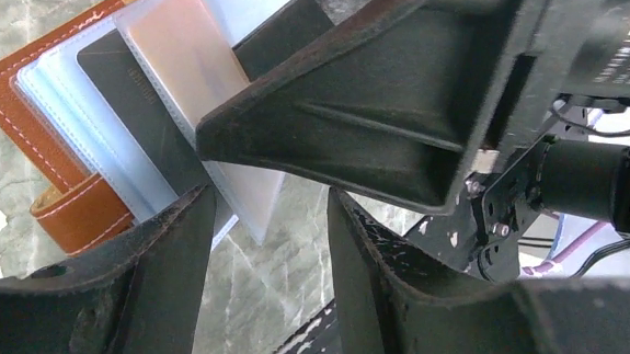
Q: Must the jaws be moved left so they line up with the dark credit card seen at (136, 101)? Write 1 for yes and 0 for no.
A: 1
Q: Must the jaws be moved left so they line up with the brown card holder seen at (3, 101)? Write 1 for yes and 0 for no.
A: 1
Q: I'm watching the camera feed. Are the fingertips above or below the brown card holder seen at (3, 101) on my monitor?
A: Below
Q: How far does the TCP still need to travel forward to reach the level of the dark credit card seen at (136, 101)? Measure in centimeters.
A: Approximately 1.7 cm
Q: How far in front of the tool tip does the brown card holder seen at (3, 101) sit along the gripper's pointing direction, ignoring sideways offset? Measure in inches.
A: Approximately 0.3 in
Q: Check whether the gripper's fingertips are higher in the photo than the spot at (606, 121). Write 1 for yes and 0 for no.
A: 0
